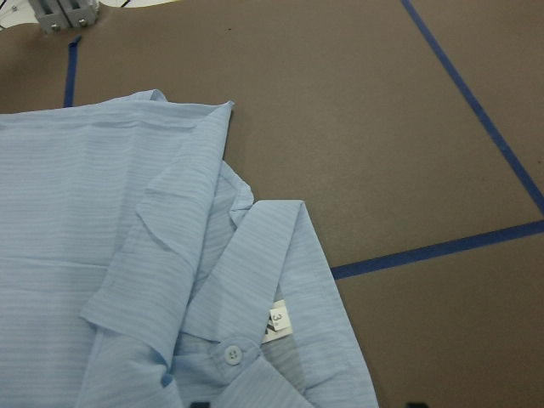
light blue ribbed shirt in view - Yes
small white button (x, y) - 231,352
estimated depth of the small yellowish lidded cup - Not found
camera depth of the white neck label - 27.7 centimeters
